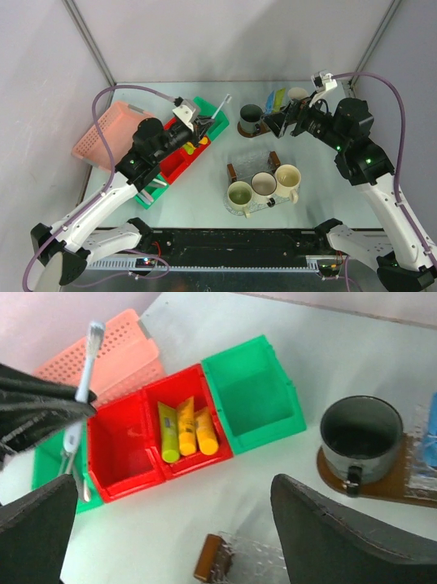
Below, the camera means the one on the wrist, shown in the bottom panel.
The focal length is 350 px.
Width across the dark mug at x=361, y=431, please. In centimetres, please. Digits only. 9.8
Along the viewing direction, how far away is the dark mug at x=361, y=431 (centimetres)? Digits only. 47.5
